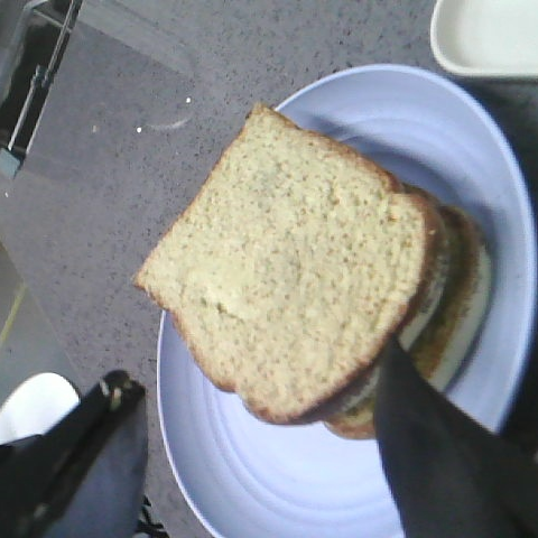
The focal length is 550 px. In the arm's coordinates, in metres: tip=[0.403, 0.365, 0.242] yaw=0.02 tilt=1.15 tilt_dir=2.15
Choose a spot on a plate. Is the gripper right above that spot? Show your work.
Plate: pixel (252, 476)
Where the gripper would land: (534, 465)
Offset right in the picture ≈ -0.136 m
Offset up in the picture ≈ 0.013 m
Picture right, in the arm's axes = (cos(yaw), sin(yaw)) = (cos(0.02), sin(0.02)) = (1.000, 0.020)
Picture up, in the arm's axes = (-sin(yaw), cos(yaw)) = (-0.020, 1.000)
Move = offset right · picture right + offset up · picture up = -0.136 · (1.000, 0.020) + 0.013 · (-0.020, 1.000) = (-0.136, 0.010) m
New position = tip + move = (0.403, 0.365) + (-0.136, 0.010) = (0.267, 0.375) m
Length of the move = √((-0.136)² + 0.010²) = 0.136 m
Lined up (within 0.02 m)? 0.136 ≥ 0.02, so no
